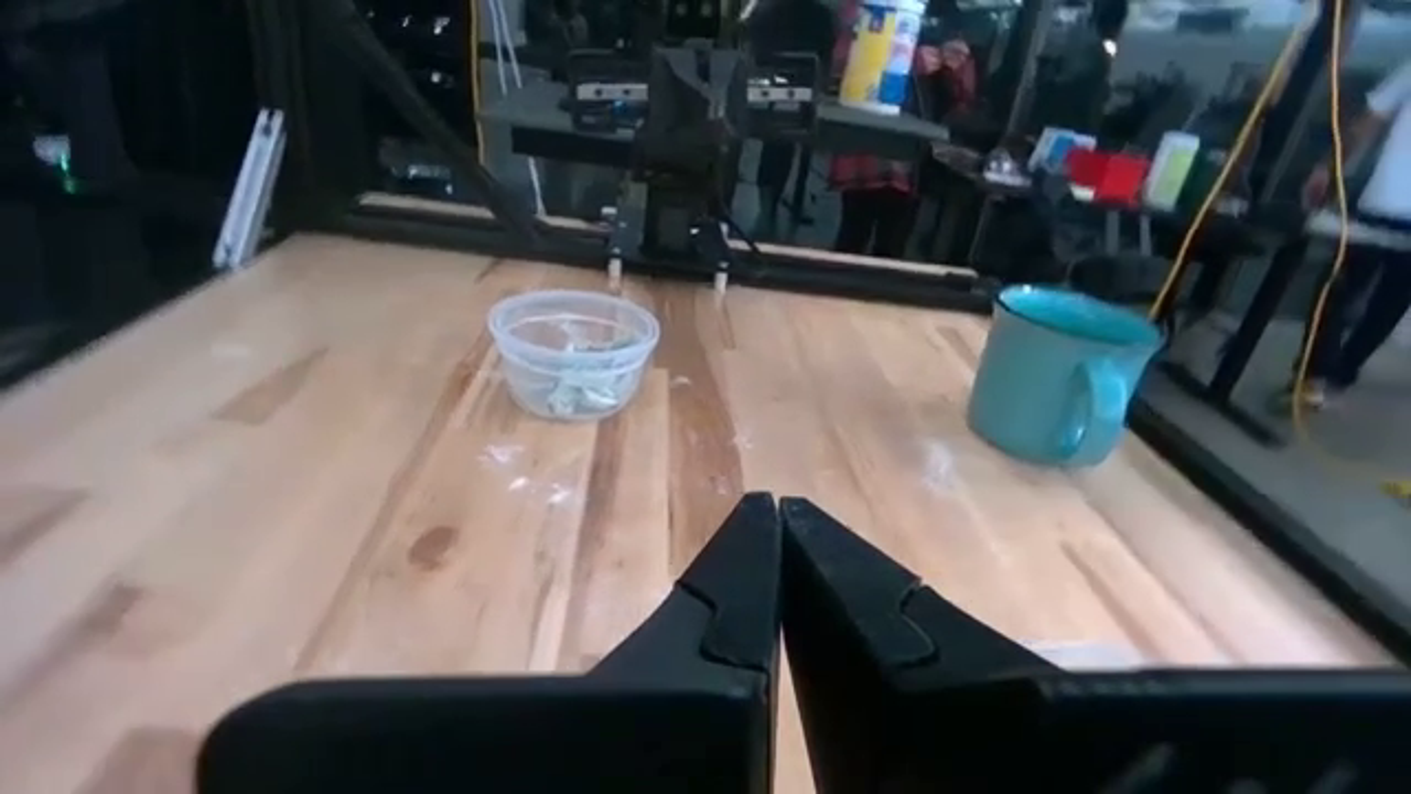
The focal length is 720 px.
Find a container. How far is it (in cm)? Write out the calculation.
Location: (889, 36)
Edge pixels: (852, 46), (912, 59)
Size in the image = sqrt((912 - 852)^2 + (59 - 46)^2) = 61 px
Physical size ≈ 10.8 cm
Depth = focal length * physical size / size in the image = 720 * 10.8 / 61 = 127.5 cm
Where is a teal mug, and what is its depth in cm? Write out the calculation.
Location: (1070, 345)
Edge pixels: (983, 354), (1130, 402)
Size in the image = sqrt((1130 - 983)^2 + (402 - 354)^2) = 155 px
Physical size ≈ 9.7 cm
Depth = focal length * physical size / size in the image = 720 * 9.7 / 155 = 45.1 cm
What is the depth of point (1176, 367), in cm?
317.0
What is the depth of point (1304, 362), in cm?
325.0
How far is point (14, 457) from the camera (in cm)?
34.1
